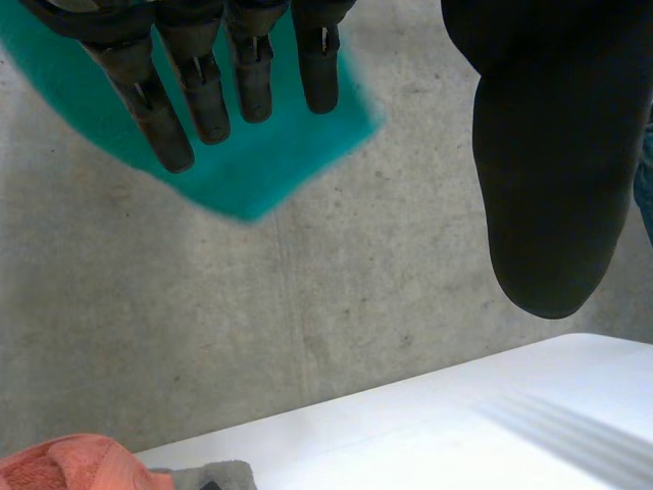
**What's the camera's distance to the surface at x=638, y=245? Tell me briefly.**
Close to 40 in.

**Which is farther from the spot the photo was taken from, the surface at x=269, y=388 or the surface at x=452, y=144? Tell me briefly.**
The surface at x=452, y=144 is the farther one.

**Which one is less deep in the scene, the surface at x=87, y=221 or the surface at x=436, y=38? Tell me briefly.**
The nearer one is the surface at x=87, y=221.

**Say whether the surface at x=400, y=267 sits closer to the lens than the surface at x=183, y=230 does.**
no

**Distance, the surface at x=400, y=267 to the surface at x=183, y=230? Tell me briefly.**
roughly 16 in

